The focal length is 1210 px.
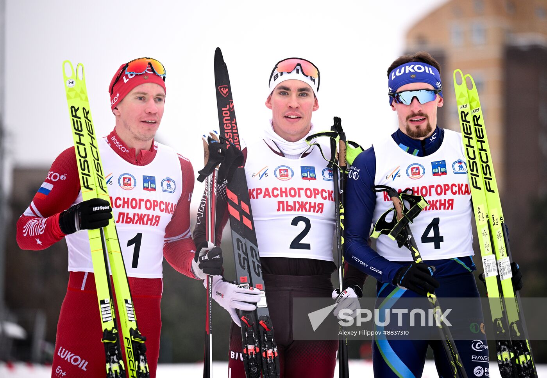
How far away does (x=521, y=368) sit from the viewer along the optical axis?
6.11 m

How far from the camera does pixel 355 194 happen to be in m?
6.71

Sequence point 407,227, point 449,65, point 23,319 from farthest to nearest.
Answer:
point 449,65 → point 23,319 → point 407,227

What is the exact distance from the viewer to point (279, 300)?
6699 millimetres

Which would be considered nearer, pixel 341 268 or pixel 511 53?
pixel 341 268

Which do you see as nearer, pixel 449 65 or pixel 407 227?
pixel 407 227

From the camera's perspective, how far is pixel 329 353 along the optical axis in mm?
6660

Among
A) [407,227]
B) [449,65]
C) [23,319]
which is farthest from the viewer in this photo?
[449,65]

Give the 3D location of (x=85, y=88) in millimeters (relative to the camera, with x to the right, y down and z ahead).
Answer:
(-1037, -557, 6672)

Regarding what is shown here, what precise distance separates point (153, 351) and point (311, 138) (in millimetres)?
1523

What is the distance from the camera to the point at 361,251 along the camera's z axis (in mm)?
6473

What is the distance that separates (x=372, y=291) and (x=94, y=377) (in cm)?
2266

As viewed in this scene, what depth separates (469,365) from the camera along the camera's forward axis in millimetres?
6195

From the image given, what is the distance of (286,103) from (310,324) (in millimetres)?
1325

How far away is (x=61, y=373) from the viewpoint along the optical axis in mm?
6090

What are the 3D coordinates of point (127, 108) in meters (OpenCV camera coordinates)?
(-0.82, -0.45, 6.77)

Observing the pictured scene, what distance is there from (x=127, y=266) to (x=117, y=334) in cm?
63

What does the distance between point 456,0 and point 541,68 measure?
7407 millimetres

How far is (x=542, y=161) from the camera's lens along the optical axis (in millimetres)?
66562

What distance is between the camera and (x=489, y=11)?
7231cm

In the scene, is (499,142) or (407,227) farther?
(499,142)

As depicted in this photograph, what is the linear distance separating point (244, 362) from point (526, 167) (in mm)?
61946

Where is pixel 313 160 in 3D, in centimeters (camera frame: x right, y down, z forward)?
(24, -17, 715)
